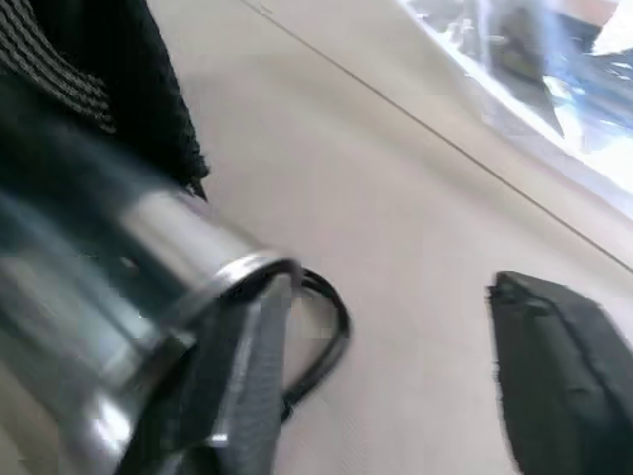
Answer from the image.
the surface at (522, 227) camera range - 17.4cm
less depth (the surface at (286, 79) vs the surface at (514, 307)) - the surface at (514, 307)
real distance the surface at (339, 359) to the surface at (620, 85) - 16.9cm
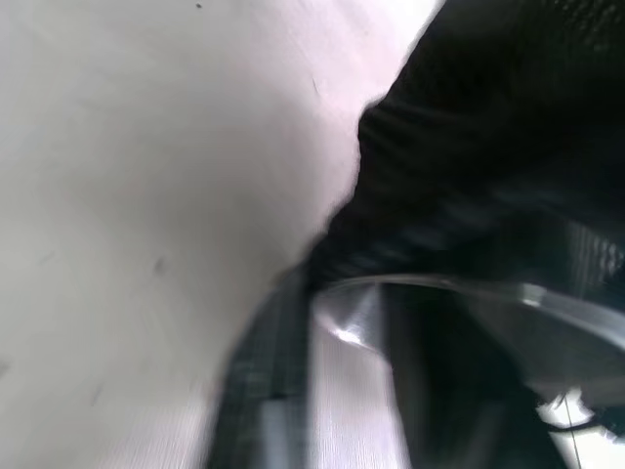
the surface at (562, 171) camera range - 5.0cm
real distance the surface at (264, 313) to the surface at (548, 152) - 5.5cm
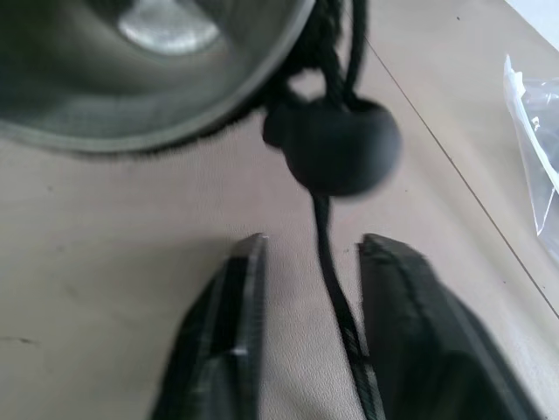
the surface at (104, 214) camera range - 9.7cm
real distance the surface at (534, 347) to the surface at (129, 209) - 15.0cm
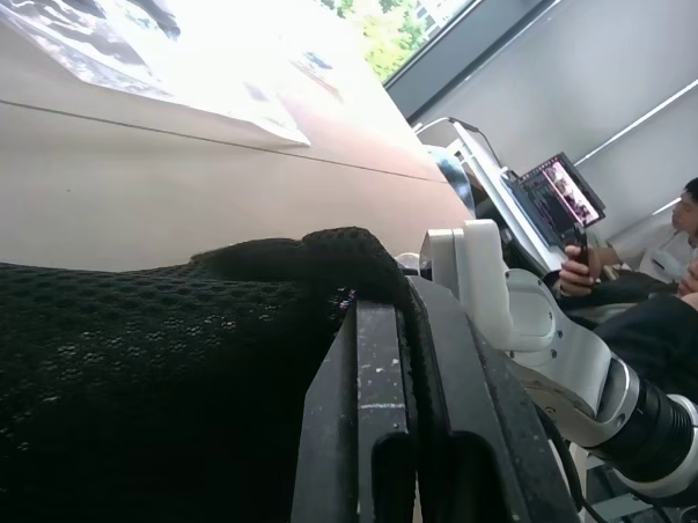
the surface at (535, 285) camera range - 22.6cm
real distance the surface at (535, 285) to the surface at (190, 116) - 22.3cm
